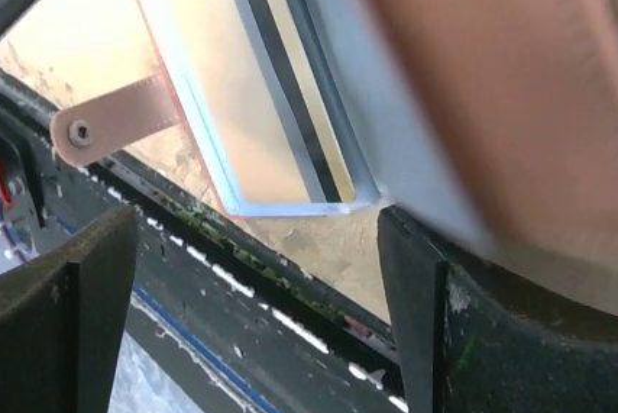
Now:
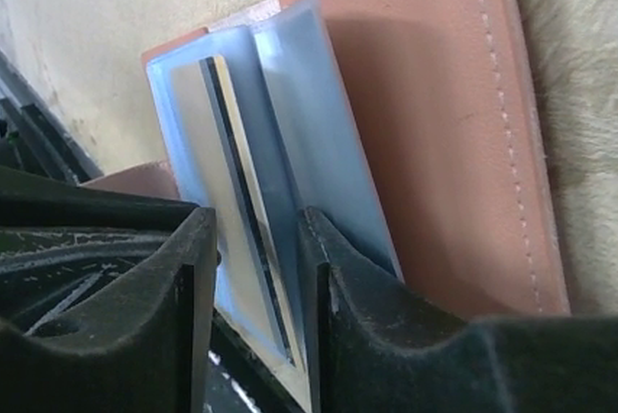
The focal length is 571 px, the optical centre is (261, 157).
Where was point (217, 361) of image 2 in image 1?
[252, 293]
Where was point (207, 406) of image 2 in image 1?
[236, 350]
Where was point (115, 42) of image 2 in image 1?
out of view
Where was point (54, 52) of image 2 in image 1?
out of view
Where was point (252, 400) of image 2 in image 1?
[301, 324]
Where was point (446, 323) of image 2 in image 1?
on the gripper
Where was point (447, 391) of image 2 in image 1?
on the gripper
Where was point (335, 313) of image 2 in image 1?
on the gripper
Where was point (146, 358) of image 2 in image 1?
on the gripper
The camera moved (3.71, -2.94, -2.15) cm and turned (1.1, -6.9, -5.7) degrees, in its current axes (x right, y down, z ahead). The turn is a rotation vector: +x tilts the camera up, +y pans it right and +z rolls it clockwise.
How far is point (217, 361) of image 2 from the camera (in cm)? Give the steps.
Same point in image 1: (252, 293)
Lens distortion: small
With the camera's turn undone = (252, 293) rotated by (-1.1, 6.9, 5.7) degrees = (307, 307)
Parallax in x = 307 − 217 = 90 px
Pixels from centre = 307 − 261 = 46 px
Depth = (focal length × move right − pixels from centre × move ahead) / parallax = (571 × 3.71 − 46 × (-2.15)) / 90 = (2118.41 − (-98.9)) / 90 = 2217.31 / 90 = 24.6 cm
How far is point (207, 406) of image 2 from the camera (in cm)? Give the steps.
Same point in image 1: (236, 350)
Lens distortion: small
With the camera's turn undone = (236, 350) rotated by (-1.1, 6.9, 5.7) degrees = (285, 362)
Parallax in x = 285 − 207 = 78 px
Pixels from centre = 285 − 261 = 24 px
Depth = (focal length × move right − pixels from centre × move ahead) / parallax = (571 × 3.71 − 24 × (-2.15)) / 78 = (2118.41 − (-51.6)) / 78 = 2170.01 / 78 = 27.8 cm
